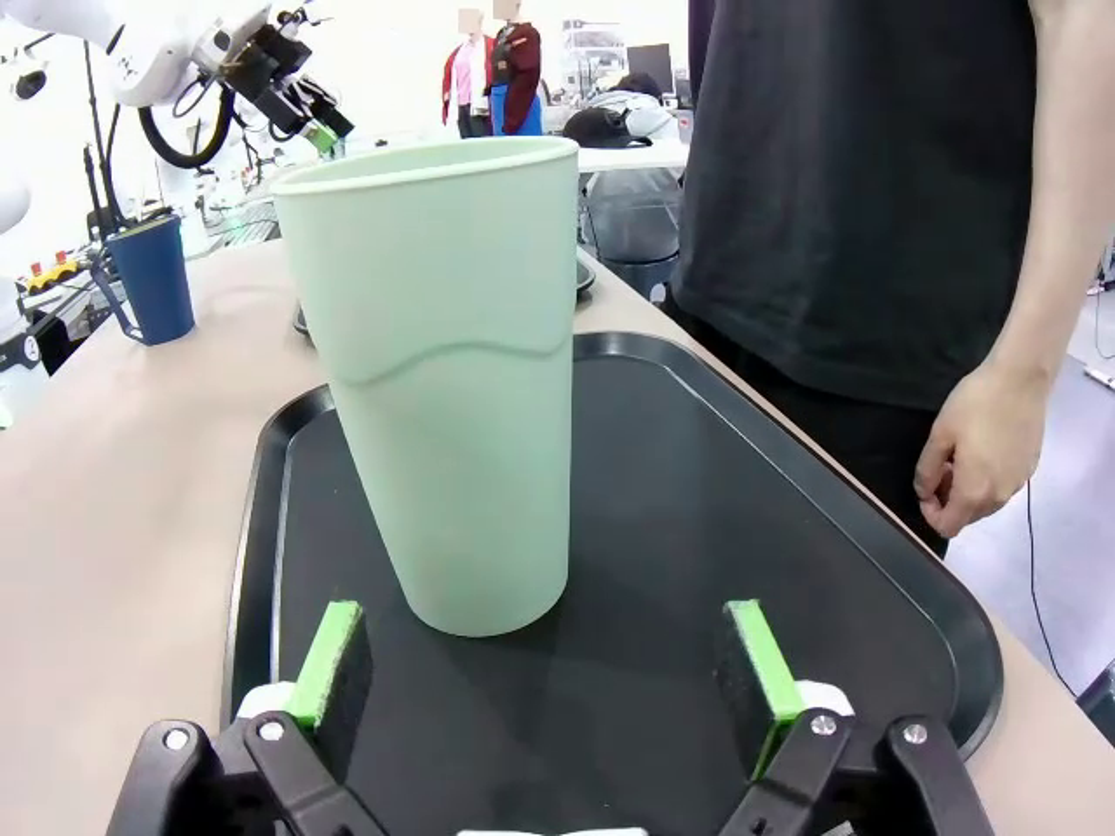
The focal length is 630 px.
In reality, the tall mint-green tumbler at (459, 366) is 71 millimeters wide.
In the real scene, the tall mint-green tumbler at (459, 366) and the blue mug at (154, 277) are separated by 515 millimeters, point to point.
